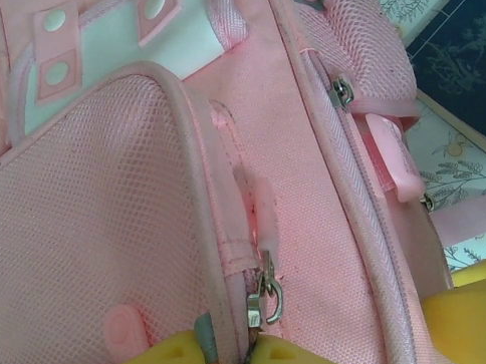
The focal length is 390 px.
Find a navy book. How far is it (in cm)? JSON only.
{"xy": [475, 55], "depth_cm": 30.2}
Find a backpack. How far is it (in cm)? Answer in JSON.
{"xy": [145, 139], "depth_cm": 11.6}
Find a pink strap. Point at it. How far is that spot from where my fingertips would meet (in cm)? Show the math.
Where the fingertips would meet: at (228, 354), depth: about 9.4 cm
Pink strap: at (462, 221), depth: about 28.7 cm
Forward = object depth - fingertip depth = 28.7 - 9.4 = 19.3 cm
Right of the fingertips: about 17.6 cm
Down from the fingertips: about -2.7 cm
Straight-line distance = sqrt(forward^2 + right^2 + down^2) = sqrt(19.3^2 + 17.6^2 + (-2.7)^2) = 26.3 cm
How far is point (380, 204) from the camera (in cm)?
12.9
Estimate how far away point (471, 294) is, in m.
0.114
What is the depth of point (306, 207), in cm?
12.3
